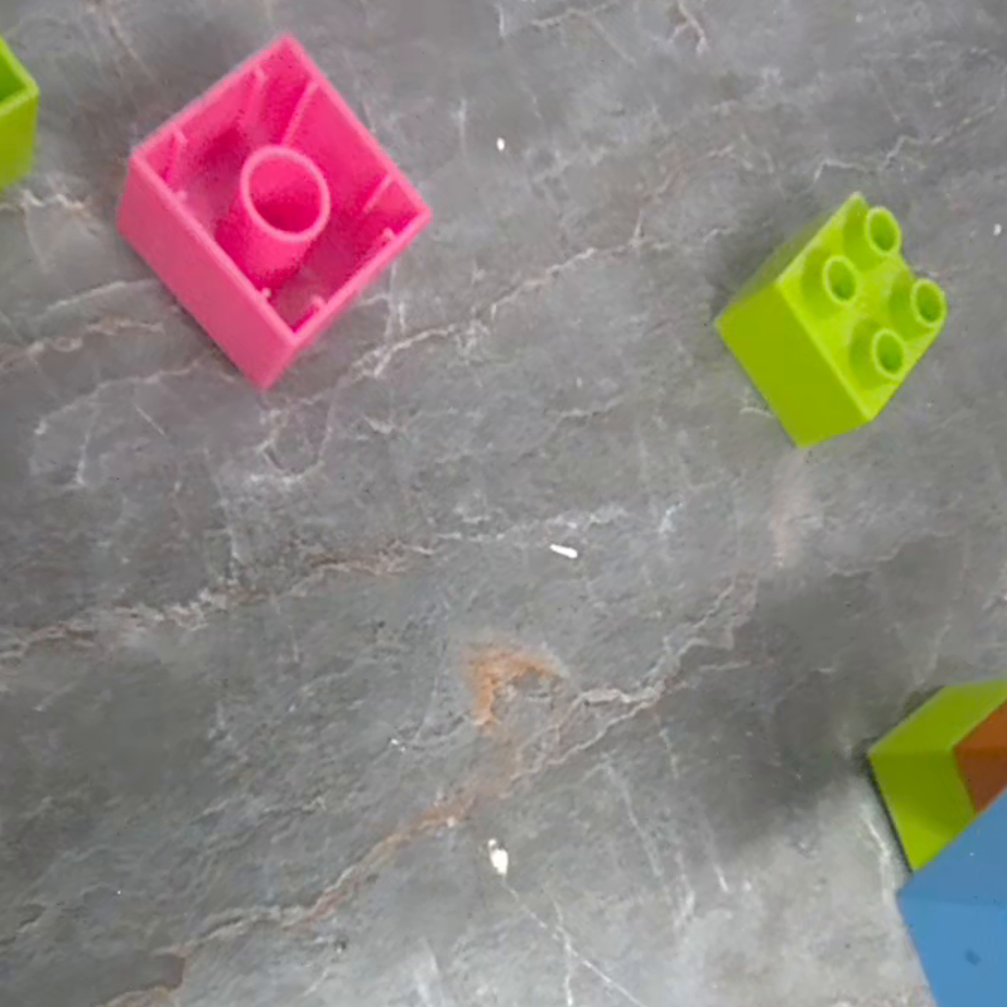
How wide is the green square lego brick at pixel [832, 322], so I know how far to open the claw? In metres, please. No need to be exact. Digits only.
0.04
Roughly how far is the pink brick at pixel [273, 210] from the green square lego brick at pixel [832, 322] in the actual scene? In metres, please. No need to be exact. Digits only.
0.11
Distance from camera: which is greater, the pink brick at pixel [273, 210] or the green square lego brick at pixel [832, 322]?
green square lego brick
